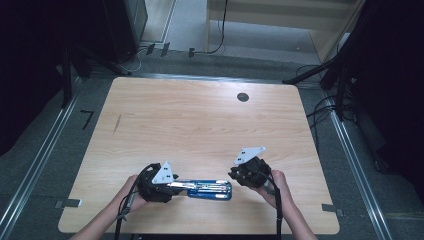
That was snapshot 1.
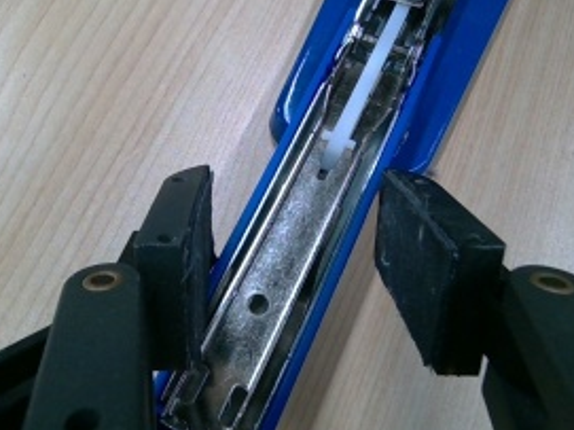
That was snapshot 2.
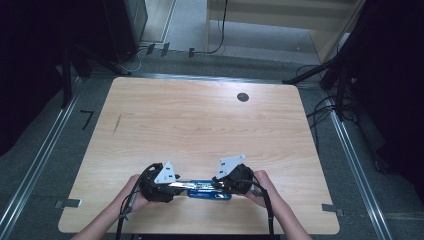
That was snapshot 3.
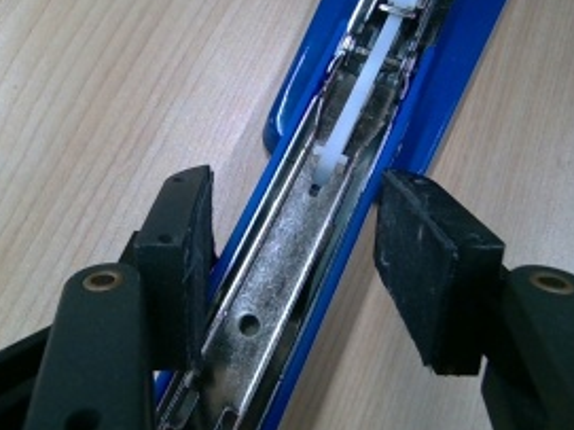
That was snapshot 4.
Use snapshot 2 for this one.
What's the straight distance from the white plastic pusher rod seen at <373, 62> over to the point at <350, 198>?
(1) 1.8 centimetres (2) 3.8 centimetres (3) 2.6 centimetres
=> 2
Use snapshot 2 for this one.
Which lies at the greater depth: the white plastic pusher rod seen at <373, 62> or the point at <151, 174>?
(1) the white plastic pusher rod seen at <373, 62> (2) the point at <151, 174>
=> 2
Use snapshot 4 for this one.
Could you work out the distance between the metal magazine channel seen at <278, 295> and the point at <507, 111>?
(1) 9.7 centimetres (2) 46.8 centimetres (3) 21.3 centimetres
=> 1
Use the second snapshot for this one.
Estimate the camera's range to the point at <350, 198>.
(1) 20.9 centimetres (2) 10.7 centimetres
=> 2
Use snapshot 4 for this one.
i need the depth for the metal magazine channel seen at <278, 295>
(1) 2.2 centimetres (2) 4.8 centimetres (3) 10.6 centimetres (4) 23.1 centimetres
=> 3
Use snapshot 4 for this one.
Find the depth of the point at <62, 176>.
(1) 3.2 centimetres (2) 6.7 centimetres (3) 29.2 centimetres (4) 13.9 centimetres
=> 4
